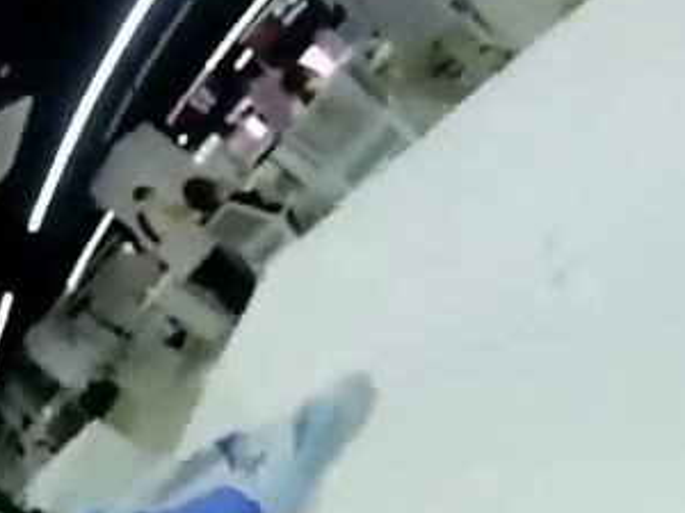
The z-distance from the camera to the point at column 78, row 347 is 4481 millimetres.
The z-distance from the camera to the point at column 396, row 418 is 407 millimetres.
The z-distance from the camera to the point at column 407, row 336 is 491 millimetres.
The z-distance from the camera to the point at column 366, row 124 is 2483 millimetres.
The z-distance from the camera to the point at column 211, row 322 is 3966 millimetres.
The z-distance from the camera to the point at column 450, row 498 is 293 millimetres.
